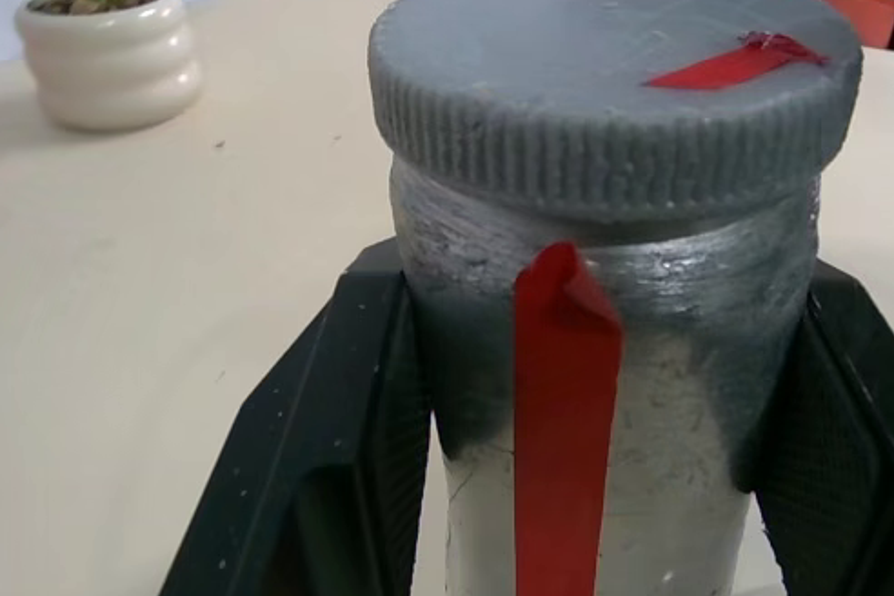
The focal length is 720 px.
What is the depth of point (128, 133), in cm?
45.8
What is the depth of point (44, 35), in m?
0.43
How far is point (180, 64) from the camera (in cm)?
46.8
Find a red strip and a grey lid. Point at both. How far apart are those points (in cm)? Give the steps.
Red strip: at (553, 546), depth ≈ 7.5 cm
Grey lid: at (513, 68), depth ≈ 6.3 cm
Difference across the image ≈ 4.8 cm
Depth difference = 7.5 - 6.3 = 1.2 cm
Distance = √(difference across the image² + depth difference²) = √(4.8² + 1.2²) = 4.9 cm
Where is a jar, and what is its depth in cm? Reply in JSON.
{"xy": [527, 131], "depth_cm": 5.7}
